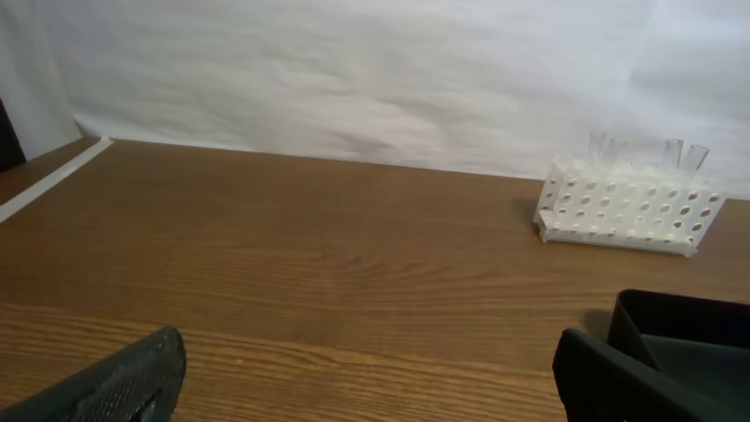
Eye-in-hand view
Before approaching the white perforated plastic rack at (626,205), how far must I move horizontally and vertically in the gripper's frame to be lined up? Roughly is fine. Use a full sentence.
In the tool frame, pointing the fingers straight at the white perforated plastic rack at (626,205) calls for a shift of 28 cm right and 11 cm down.
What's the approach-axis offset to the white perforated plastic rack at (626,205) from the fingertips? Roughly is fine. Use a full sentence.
The along-axis distance from the fingertips to the white perforated plastic rack at (626,205) works out to 34 cm.
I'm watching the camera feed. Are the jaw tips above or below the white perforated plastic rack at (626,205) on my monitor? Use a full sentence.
The jaw tips appear below the white perforated plastic rack at (626,205) in the shot.
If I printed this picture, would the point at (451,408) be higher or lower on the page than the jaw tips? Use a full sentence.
The point at (451,408) is lower in the picture.
